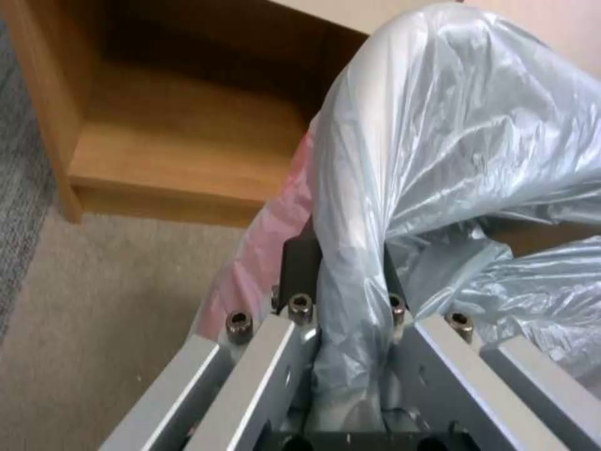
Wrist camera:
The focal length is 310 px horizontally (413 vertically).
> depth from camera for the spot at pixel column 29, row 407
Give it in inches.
Roughly 12.2 in
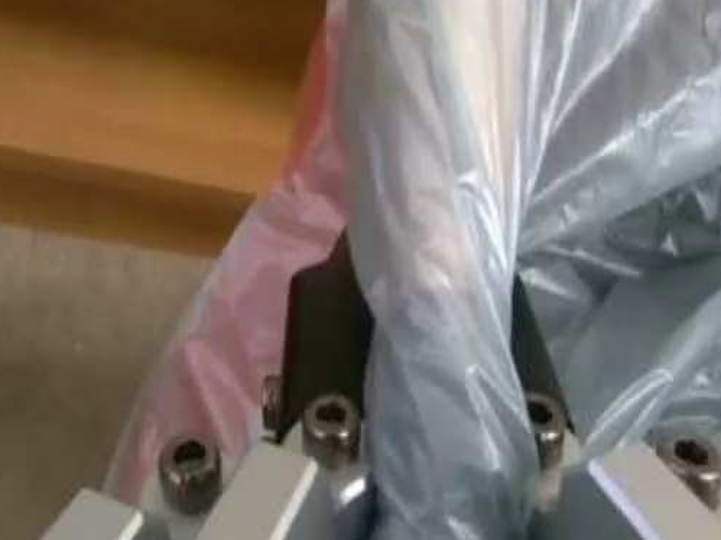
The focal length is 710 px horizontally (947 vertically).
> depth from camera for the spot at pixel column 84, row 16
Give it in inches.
Roughly 16.6 in
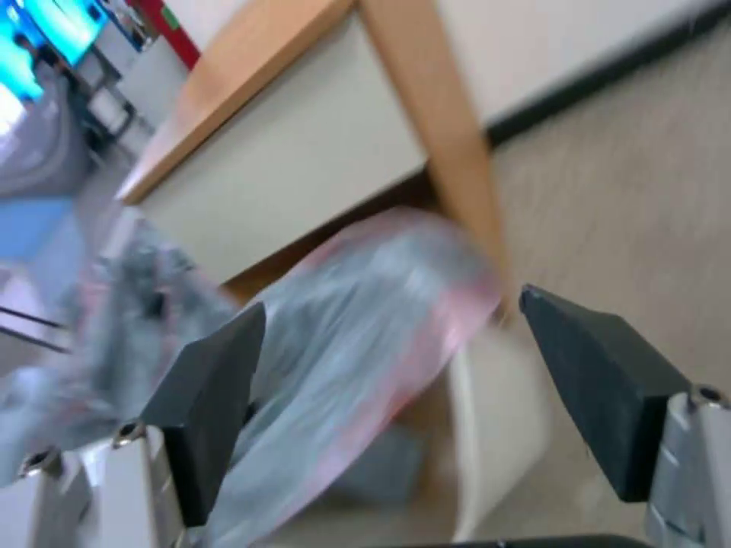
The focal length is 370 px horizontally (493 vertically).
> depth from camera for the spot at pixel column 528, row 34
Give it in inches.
Roughly 23.6 in
